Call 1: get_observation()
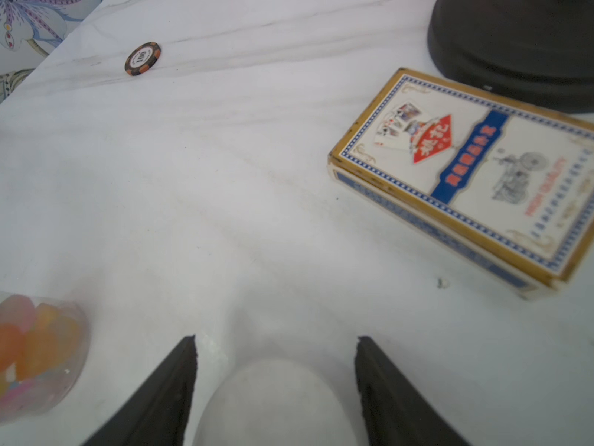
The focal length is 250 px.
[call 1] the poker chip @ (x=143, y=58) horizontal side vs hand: left
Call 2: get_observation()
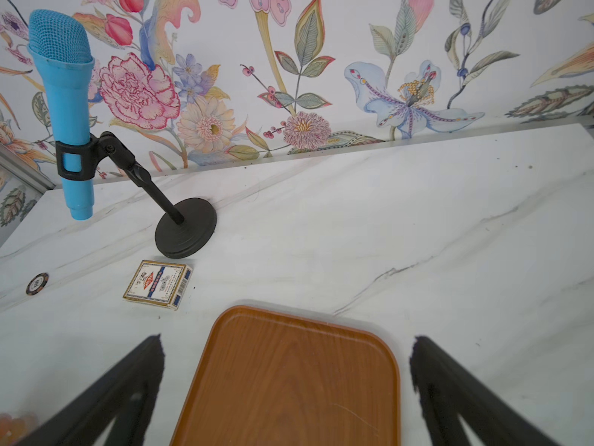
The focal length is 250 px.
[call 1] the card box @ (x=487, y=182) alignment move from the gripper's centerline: 7.8 centimetres right; 5.6 centimetres up
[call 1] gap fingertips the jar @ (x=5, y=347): 12.0 centimetres
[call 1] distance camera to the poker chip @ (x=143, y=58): 24.8 centimetres
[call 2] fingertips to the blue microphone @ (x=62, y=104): 32.5 centimetres
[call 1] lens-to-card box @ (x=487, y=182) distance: 9.3 centimetres
